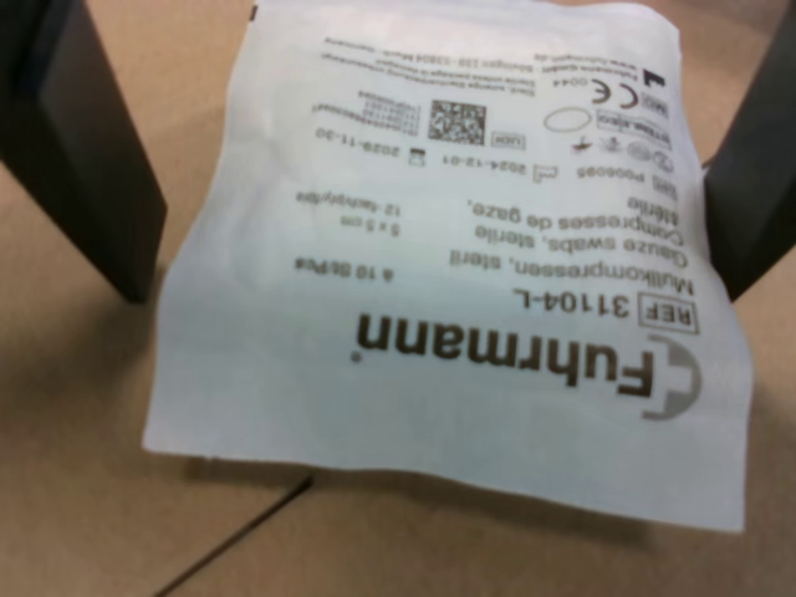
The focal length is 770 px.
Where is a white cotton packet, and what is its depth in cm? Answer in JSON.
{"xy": [440, 273], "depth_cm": 9.5}
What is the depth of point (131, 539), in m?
0.100
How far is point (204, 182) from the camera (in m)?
0.142
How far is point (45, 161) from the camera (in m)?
0.086
